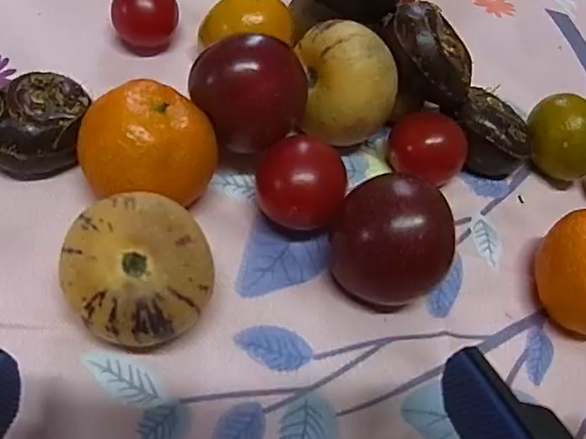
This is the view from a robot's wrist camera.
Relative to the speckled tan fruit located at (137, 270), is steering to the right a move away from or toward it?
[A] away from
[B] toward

[A]

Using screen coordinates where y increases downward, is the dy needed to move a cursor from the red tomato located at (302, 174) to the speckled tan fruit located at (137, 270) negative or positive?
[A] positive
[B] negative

[A]

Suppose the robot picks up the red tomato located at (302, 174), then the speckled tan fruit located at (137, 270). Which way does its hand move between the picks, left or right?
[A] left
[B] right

[A]

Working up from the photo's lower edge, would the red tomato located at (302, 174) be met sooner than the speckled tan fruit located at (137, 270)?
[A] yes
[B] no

[B]

